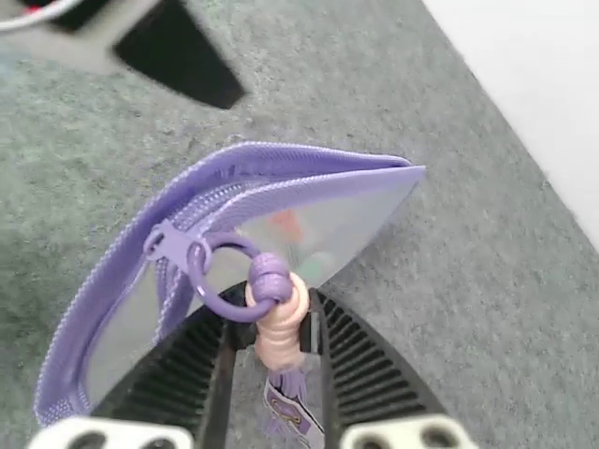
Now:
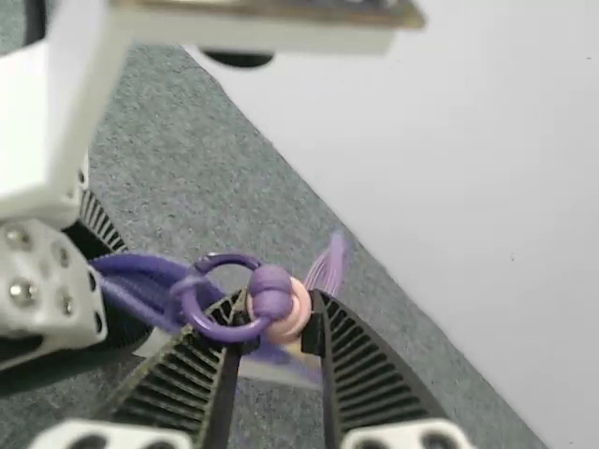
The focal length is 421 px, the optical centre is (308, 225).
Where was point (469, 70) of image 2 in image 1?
out of view
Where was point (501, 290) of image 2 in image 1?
out of view
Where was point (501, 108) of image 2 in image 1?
out of view
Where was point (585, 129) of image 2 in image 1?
out of view
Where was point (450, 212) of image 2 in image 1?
out of view
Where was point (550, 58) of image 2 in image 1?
out of view
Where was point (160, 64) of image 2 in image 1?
out of view
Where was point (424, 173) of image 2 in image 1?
out of view
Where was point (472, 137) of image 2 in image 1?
out of view
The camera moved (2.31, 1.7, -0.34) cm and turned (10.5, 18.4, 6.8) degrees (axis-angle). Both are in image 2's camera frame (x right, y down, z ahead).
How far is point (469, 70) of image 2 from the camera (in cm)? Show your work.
Match in image 1: out of view, so can't triangulate
Estimated depth: about 39.2 cm
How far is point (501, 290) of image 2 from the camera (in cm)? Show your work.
Match in image 1: out of view, so can't triangulate
Estimated depth: about 46.5 cm
